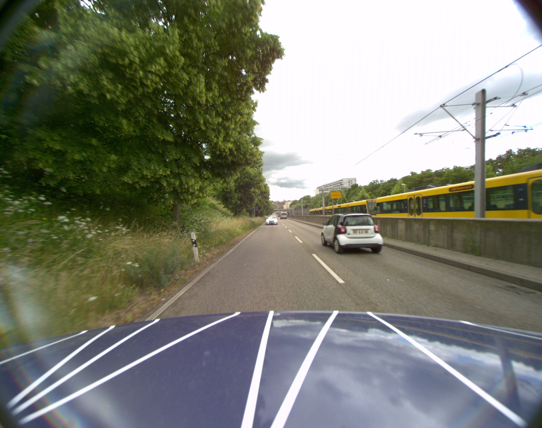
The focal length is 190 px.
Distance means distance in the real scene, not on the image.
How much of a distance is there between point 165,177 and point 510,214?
15189mm

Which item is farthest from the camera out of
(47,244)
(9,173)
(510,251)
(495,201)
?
(495,201)

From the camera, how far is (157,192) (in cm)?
762

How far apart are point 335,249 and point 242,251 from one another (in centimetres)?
408

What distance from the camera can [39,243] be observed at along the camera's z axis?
4.05 metres

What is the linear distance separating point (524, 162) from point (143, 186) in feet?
180

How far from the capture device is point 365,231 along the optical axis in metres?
5.84

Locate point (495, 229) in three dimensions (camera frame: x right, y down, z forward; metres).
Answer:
(5.85, 0.34, 4.98)

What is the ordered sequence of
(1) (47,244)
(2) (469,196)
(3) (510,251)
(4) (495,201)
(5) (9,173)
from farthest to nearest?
(2) (469,196)
(4) (495,201)
(5) (9,173)
(3) (510,251)
(1) (47,244)

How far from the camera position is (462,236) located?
19.2 ft

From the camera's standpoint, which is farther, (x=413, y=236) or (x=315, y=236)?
(x=315, y=236)

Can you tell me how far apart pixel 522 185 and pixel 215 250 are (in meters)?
14.3

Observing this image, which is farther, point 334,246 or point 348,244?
point 334,246

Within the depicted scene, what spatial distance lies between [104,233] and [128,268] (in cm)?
319

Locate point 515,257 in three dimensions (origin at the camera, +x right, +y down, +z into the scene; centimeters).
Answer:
(589, 100, 460)

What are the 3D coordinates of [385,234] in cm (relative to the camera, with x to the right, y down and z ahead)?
(339, 55, 568)

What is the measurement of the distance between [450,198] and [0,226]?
72.9 ft

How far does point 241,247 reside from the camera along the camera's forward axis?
33.4ft

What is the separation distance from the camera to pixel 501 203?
9.41m

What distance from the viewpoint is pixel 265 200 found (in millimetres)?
38241

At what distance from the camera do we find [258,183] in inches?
832

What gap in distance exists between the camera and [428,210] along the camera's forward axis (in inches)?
543

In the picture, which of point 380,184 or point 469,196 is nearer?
point 469,196
